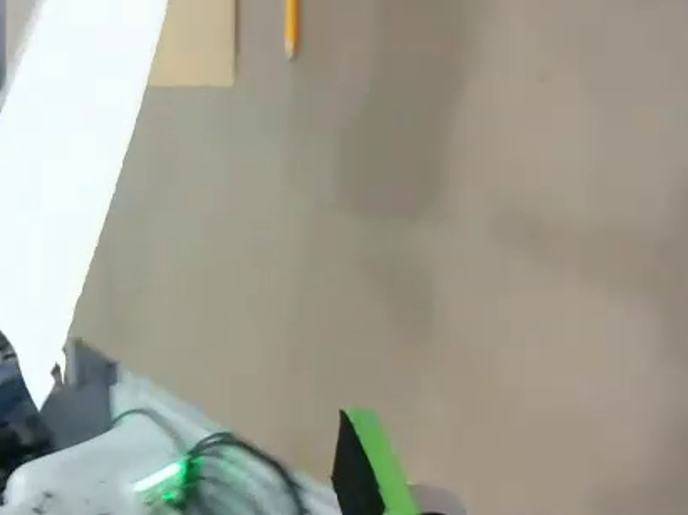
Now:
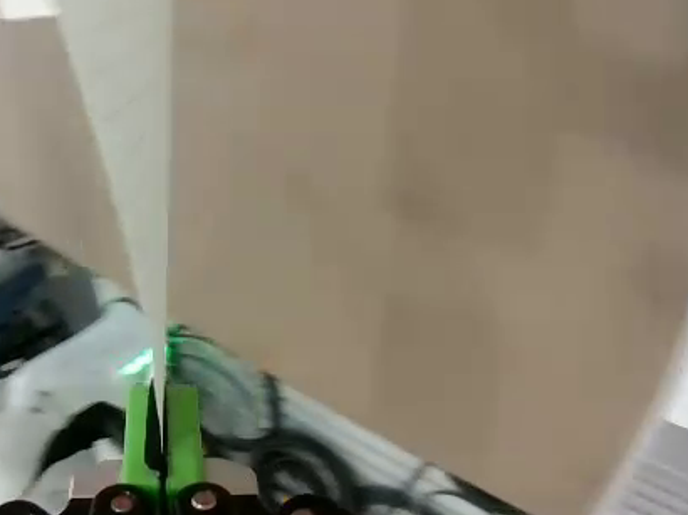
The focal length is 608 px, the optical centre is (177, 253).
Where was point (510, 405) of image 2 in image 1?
[618, 513]
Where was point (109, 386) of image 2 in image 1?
[117, 500]
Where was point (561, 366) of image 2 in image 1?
[679, 464]
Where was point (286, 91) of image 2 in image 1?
[406, 172]
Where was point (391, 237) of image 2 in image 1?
[509, 332]
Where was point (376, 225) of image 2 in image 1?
[493, 319]
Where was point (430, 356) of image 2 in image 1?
[534, 465]
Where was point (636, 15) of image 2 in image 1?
out of view
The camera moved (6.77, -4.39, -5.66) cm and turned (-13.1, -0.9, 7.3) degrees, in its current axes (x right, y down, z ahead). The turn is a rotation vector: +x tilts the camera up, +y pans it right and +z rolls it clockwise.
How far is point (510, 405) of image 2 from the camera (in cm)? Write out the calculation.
Match in image 1: (618, 513)
Lens distortion: too large to triangulate
Depth by eye: about 35.6 cm
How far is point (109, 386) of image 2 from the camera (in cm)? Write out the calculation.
Match in image 1: (117, 500)
Lens distortion: too large to triangulate
Depth by eye: about 95.4 cm
